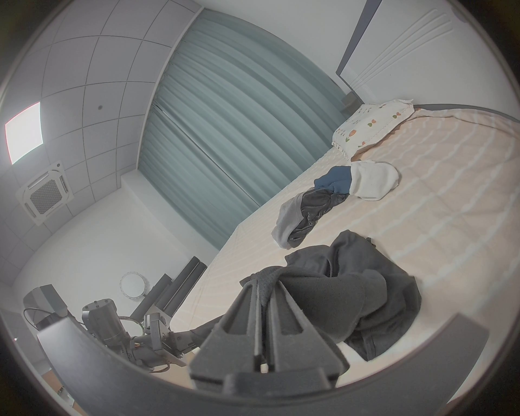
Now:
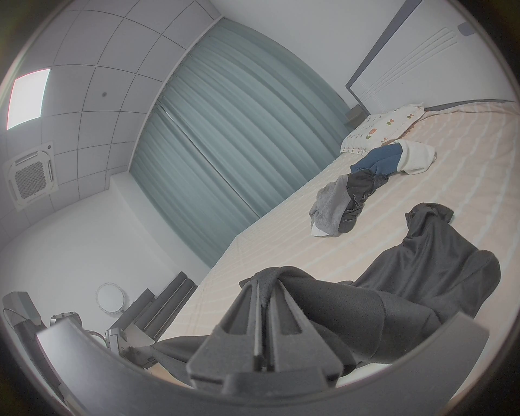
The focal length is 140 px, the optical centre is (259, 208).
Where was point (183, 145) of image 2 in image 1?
[183, 142]
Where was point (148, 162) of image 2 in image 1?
[154, 159]
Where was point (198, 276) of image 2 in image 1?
[209, 259]
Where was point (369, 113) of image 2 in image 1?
[362, 101]
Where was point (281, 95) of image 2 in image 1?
[271, 85]
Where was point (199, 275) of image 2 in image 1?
[209, 259]
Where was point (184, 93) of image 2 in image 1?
[177, 91]
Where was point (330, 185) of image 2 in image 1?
[288, 203]
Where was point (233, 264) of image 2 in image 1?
[228, 254]
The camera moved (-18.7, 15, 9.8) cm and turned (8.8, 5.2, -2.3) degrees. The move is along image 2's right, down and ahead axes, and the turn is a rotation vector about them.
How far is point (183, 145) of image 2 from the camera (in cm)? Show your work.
In image 1: (183, 142)
Lens distortion: too large to triangulate
Depth by eye ≈ 180.2 cm
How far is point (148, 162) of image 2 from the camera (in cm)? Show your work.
In image 1: (154, 159)
Lens distortion: too large to triangulate
Depth by eye ≈ 209.1 cm
